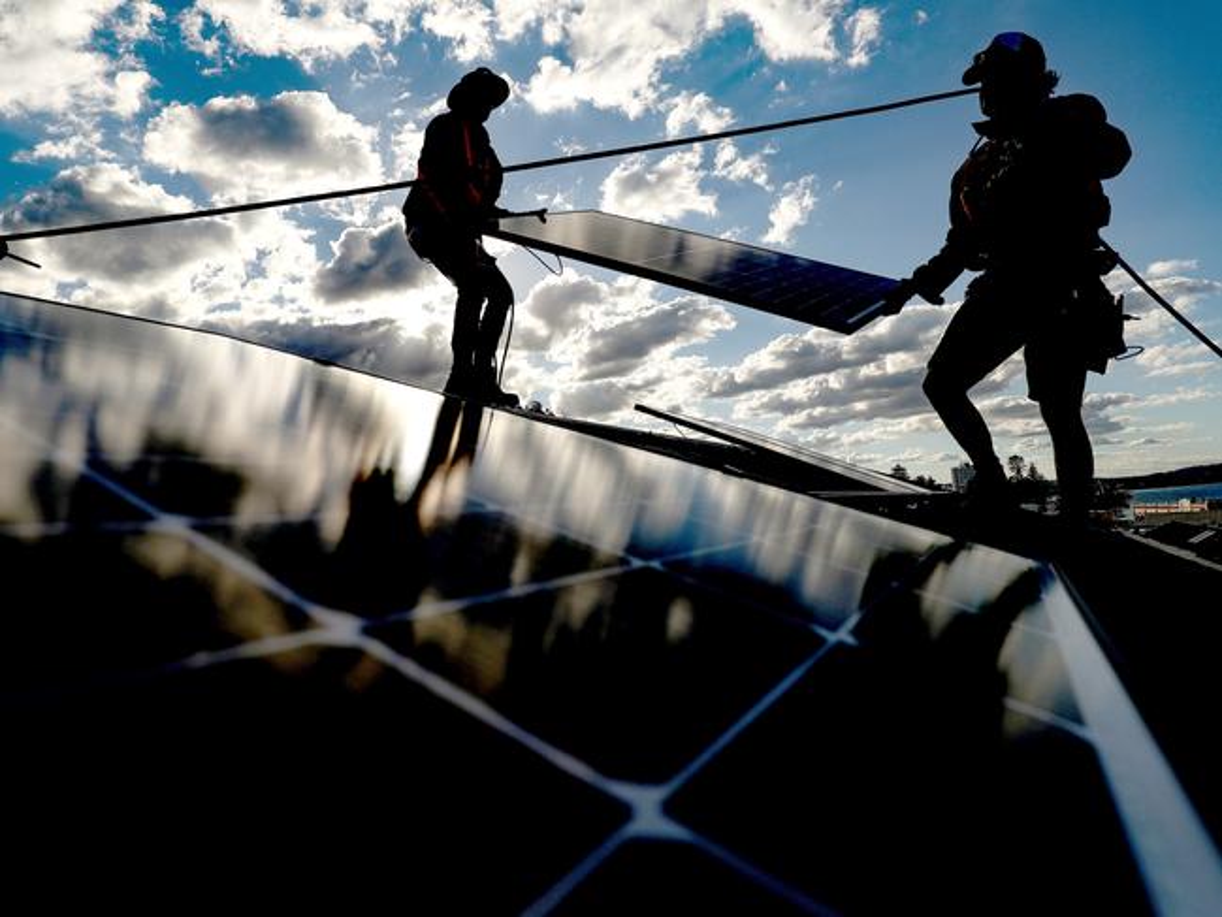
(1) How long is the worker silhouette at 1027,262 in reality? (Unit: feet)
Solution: 6 feet
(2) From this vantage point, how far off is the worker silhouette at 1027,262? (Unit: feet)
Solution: 10 feet
